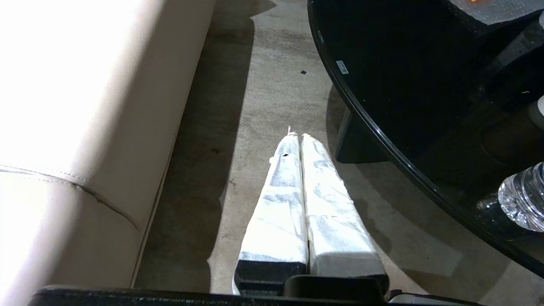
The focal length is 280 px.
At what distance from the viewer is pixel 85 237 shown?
0.307m

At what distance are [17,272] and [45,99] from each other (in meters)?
0.191

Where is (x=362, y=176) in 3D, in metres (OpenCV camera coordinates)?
(0.262, 0.068, 0.800)

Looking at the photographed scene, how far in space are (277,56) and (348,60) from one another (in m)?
0.640

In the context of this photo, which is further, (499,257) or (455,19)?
(499,257)

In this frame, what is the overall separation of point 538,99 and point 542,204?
0.222 m

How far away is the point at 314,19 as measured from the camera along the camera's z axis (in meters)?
0.441

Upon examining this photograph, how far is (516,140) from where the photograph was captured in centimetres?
36.3

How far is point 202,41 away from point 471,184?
673 mm

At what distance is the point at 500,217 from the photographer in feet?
0.990

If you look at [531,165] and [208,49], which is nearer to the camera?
[531,165]

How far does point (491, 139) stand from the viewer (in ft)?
1.175

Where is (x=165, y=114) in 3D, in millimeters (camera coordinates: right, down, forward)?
(-198, -71, 515)

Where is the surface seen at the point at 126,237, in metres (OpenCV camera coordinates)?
(-0.222, 0.129, 0.418)

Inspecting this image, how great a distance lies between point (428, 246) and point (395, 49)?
0.547 metres

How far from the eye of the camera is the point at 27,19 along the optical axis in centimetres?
37.4

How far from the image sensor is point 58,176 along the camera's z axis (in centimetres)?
29.3

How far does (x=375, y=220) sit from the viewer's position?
29.05 inches

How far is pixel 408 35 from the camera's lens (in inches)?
17.58

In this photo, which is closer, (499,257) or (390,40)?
(390,40)

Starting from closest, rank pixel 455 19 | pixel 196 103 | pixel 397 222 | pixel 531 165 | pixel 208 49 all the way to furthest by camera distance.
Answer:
pixel 531 165 → pixel 455 19 → pixel 397 222 → pixel 196 103 → pixel 208 49

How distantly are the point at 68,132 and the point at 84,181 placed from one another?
0.059 metres

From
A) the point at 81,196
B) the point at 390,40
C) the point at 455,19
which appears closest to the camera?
the point at 81,196
